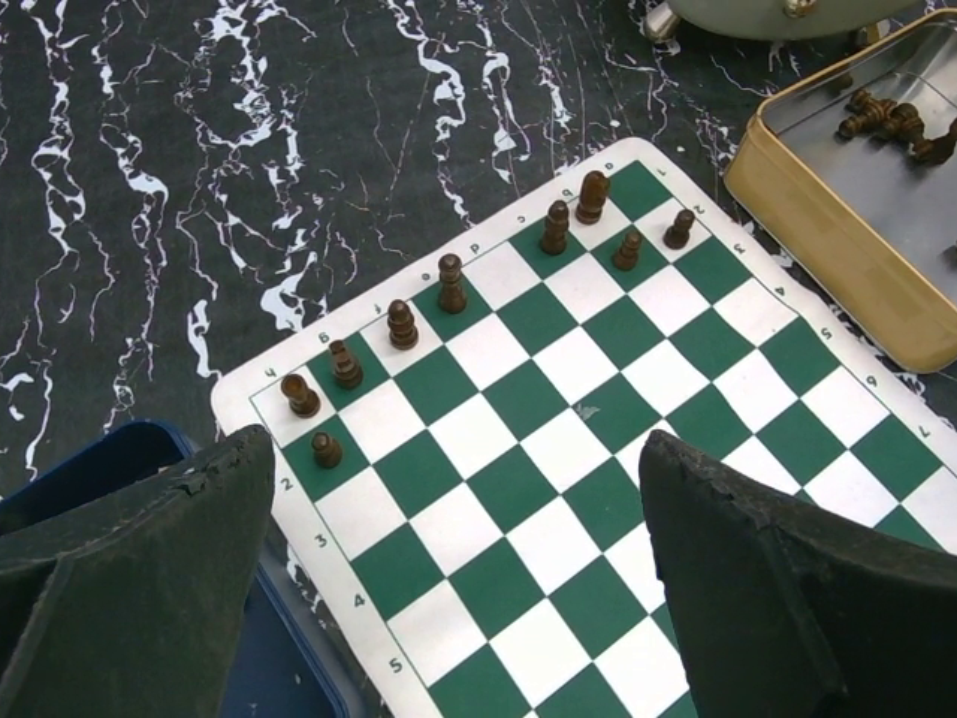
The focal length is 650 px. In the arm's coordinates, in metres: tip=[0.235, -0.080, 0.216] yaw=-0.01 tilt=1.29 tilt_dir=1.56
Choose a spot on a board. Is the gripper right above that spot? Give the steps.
Board: at (465, 534)
Spot straight below the gripper: (458, 558)
Error right in the picture ~ 0.004 m
Error up in the picture ~ 0.012 m
Picture right, in the arm's axes = (cos(yaw), sin(yaw)) = (cos(-0.01), sin(-0.01)) = (1.000, -0.010)
Picture up, in the arm's axes = (-sin(yaw), cos(yaw)) = (0.010, 1.000)
Move = error right * picture right + error up * picture up = 0.004 * (1.000, -0.010) + 0.012 * (0.010, 1.000) = (0.004, 0.012) m
Goal = tip + move = (0.235, -0.080) + (0.004, 0.012) = (0.239, -0.068) m
Distance to move = sqrt(0.004**2 + 0.012**2) = 0.013 m
Lined up (within 0.02 m)? 0.013 < 0.02, so yes
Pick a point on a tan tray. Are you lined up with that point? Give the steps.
Tan tray: at (902, 277)
Spot straight below the gripper: (458, 558)
Error right in the picture ~ 0.238 m
Error up in the picture ~ 0.139 m
Picture right, in the arm's axes = (cos(yaw), sin(yaw)) = (cos(-0.01), sin(-0.01)) = (1.000, -0.010)
Picture up, in the arm's axes = (-sin(yaw), cos(yaw)) = (0.010, 1.000)
Move = error right * picture right + error up * picture up = 0.238 * (1.000, -0.010) + 0.139 * (0.010, 1.000) = (0.239, 0.137) m
Goal = tip + move = (0.235, -0.080) + (0.239, 0.137) = (0.474, 0.057) m
Distance to move = sqrt(0.239**2 + 0.137**2) = 0.275 m
Lined up (within 0.02 m)? 0.275 >= 0.02, so no
